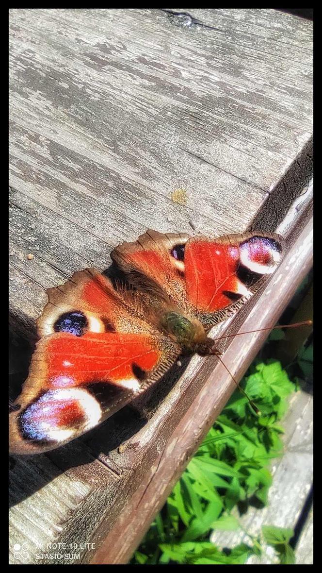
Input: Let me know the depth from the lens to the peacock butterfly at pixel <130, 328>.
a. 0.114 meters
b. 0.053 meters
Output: a. 0.114 meters
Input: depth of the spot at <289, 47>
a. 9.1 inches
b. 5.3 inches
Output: b. 5.3 inches
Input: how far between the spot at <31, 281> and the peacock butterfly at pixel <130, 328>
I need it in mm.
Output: 19 millimeters
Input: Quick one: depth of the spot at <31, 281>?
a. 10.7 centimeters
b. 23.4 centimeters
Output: a. 10.7 centimeters
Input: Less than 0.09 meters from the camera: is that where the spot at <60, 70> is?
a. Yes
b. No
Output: b. No
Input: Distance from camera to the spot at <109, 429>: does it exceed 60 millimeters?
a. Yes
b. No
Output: a. Yes
